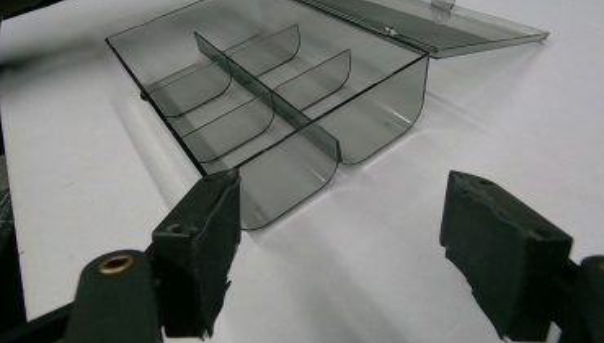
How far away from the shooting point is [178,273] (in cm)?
6.9

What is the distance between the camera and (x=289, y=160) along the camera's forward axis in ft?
0.51

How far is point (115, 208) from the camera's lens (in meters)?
0.20

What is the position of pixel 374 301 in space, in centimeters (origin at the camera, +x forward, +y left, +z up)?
(14.1, -2.9, -5.2)

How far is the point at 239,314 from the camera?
147mm

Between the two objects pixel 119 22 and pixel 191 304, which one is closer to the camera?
pixel 191 304

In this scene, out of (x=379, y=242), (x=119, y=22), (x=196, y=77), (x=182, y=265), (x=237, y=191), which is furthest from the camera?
(x=119, y=22)

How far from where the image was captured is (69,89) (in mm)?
306

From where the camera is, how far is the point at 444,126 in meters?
0.20

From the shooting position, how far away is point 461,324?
130mm

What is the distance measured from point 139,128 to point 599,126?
0.911 feet

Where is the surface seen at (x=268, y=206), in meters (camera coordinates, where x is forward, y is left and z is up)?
(0.165, 0.015, -0.016)

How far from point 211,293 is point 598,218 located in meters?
0.16

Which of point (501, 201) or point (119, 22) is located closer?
point (501, 201)

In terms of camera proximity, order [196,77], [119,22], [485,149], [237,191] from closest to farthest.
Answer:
1. [237,191]
2. [485,149]
3. [196,77]
4. [119,22]

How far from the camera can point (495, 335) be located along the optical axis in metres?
0.12

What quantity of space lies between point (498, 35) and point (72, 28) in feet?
1.45

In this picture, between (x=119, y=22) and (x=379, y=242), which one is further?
(x=119, y=22)

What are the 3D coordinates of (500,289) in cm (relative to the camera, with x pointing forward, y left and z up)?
(7.1, -4.0, -2.4)

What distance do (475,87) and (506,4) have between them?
0.12 m

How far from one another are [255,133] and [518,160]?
142 mm

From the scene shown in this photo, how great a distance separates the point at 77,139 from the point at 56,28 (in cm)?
25.9

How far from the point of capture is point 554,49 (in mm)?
232
